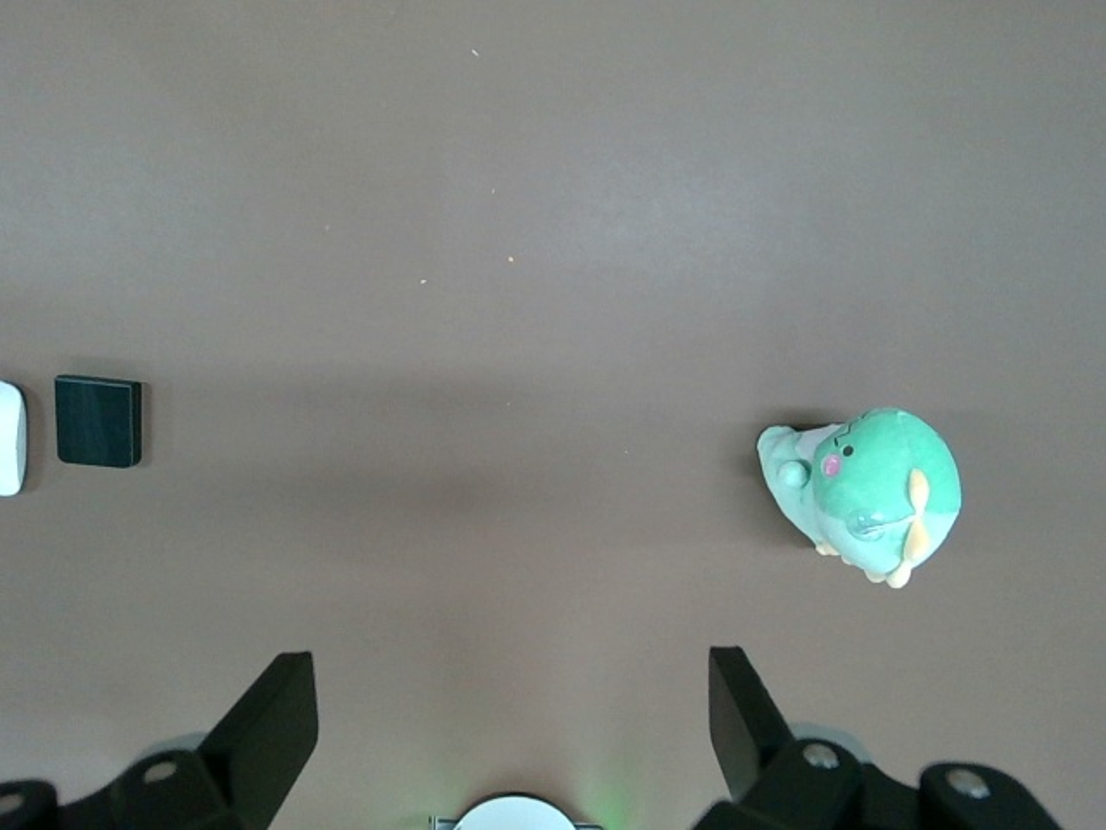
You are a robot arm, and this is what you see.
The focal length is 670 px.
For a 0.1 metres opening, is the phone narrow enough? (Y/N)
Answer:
Y
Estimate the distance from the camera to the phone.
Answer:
approximately 0.626 metres
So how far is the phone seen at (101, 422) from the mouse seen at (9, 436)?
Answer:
approximately 0.081 metres
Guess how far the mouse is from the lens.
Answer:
approximately 0.617 metres
